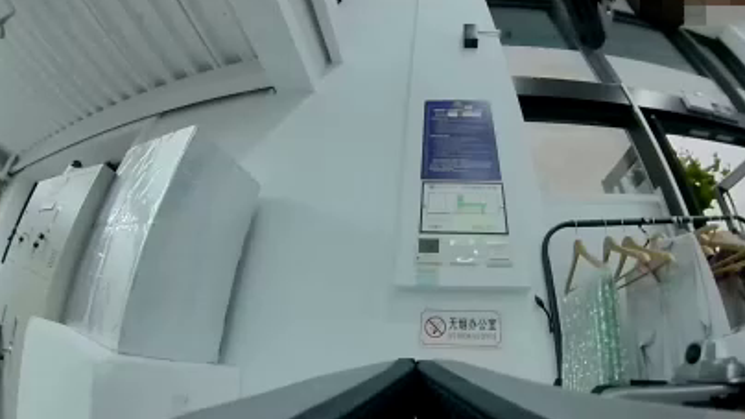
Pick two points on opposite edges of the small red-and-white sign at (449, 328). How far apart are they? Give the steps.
True span ≈ 24.8 cm
Edge pixels: (421, 328), (500, 328)
Apparent span = 500 - 421 = 79 px
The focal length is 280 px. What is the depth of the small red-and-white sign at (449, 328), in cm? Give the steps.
Depth = focal length × true span / apparent span = 280 × 24.8 / 79 = 87.9 cm
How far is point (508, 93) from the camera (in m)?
1.253
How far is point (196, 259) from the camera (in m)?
0.704
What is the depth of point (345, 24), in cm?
177.3
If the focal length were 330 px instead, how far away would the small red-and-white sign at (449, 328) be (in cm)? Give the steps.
Depth = focal length × true span / apparent span = 330 × 24.8 / 79 = 103.6 cm
